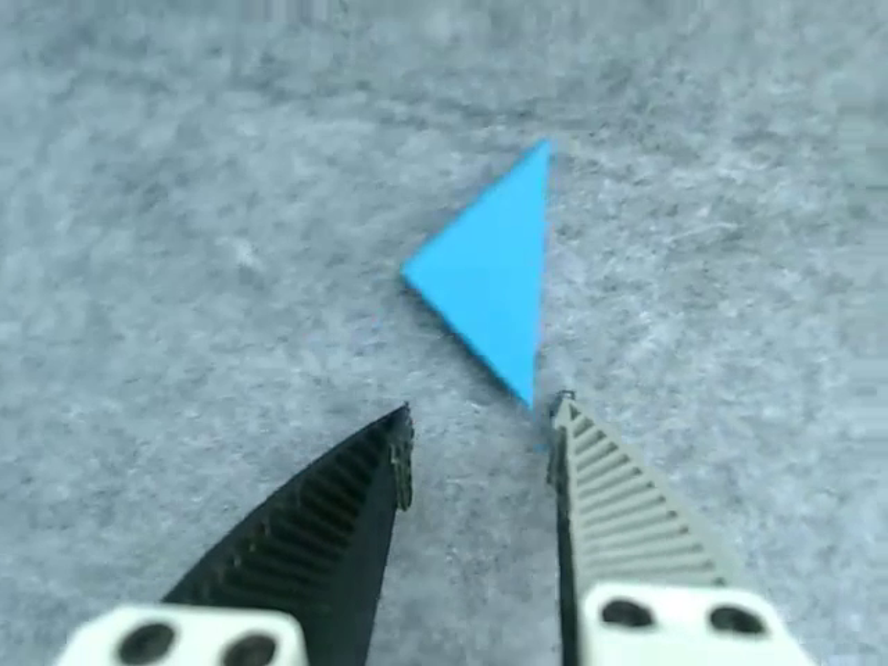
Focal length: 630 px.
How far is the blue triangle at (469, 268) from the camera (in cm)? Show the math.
Actual size ≈ 2.5 cm
Edge pixels: (405, 263), (543, 274)
Apparent size = √((543 − 405)² + (274 − 263)²) = 138 px
Distance = focal length × actual size ÷ apparent size = 630 × 2.5 ÷ 138 = 11.4 cm
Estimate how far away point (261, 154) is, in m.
0.11
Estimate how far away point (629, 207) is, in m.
0.11
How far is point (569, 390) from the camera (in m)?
0.12
